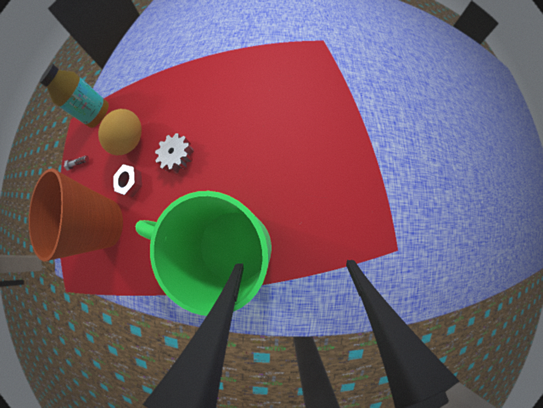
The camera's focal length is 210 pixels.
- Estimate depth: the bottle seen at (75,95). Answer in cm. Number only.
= 15.9
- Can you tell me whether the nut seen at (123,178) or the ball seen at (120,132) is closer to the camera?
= ball
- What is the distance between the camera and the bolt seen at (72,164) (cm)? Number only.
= 20.7
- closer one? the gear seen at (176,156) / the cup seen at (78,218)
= cup
